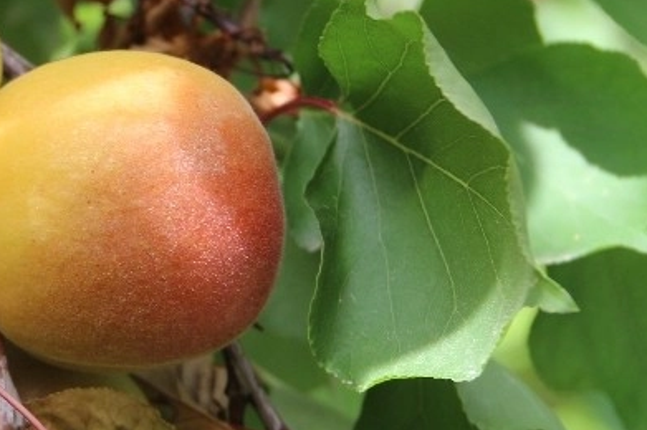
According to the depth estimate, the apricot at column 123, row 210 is 31.2 cm from the camera.
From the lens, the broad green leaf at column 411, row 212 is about 33.2 cm away.
